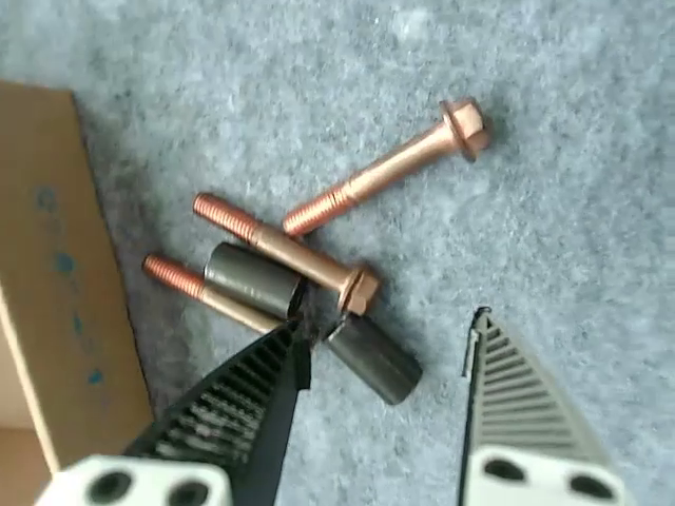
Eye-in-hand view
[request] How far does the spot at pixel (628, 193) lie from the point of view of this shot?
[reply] It's about 0.145 m away.
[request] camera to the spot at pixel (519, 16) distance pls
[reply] It's 0.139 m away.
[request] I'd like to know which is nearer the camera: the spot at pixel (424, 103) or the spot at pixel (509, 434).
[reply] The nearer one is the spot at pixel (509, 434).
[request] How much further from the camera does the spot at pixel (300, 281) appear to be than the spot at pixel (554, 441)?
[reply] 0.087 m, approximately.
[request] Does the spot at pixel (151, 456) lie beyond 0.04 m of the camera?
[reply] yep
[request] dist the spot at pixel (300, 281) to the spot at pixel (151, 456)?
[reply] About 0.093 m, straight-line.
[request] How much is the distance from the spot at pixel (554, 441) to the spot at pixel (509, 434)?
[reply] It comes to 0.007 m.
